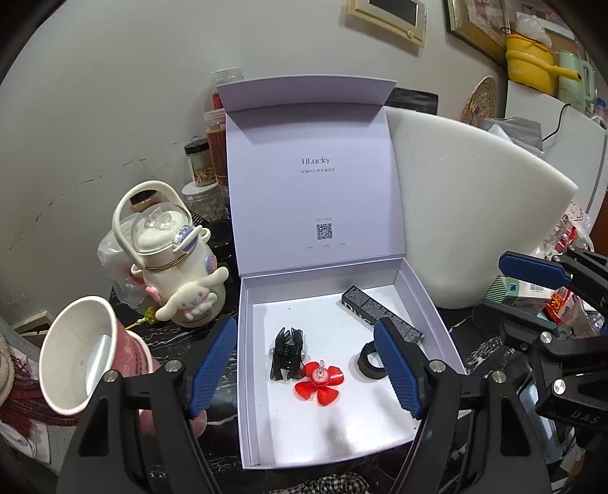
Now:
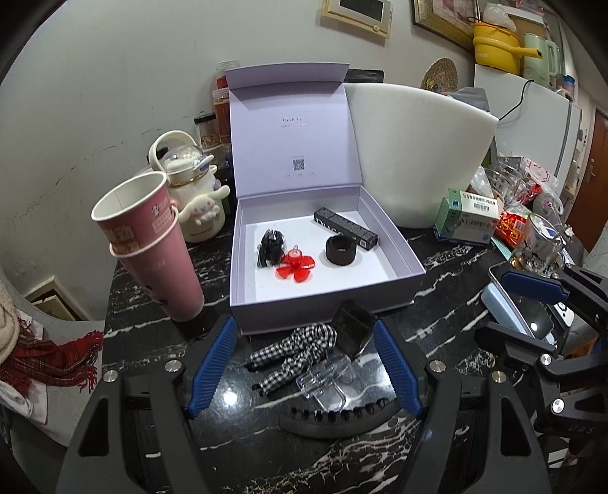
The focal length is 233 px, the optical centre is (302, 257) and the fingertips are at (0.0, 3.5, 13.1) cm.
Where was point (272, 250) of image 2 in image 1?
[289, 360]
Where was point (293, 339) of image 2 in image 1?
[318, 489]
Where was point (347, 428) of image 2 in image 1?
out of view
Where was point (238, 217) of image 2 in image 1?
[242, 301]
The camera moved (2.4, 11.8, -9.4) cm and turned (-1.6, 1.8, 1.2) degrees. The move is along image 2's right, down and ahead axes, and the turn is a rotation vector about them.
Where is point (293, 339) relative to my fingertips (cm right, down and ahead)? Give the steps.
Match in image 1: (318, 489)
Lens distortion: too large to triangulate
Depth ≈ 22.8 cm
Right of the camera ≈ -0.9 cm
Down from the camera ≈ 8.4 cm
Offset = (right, down, depth) - fingertips = (-0.9, 8.4, 22.8) - (0.0, 3.5, 13.1) = (-0.9, 4.9, 9.7) cm
Between the fingers? no
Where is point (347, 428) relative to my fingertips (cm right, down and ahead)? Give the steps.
Match in image 1: out of view, so can't triangulate
Depth ≈ 16.6 cm
Right of the camera ≈ 4.0 cm
Down from the camera ≈ 15.4 cm
Offset = (right, down, depth) - fingertips = (4.0, 15.4, 16.6) - (0.0, 3.5, 13.1) = (4.0, 11.9, 3.5) cm
Between the fingers? no
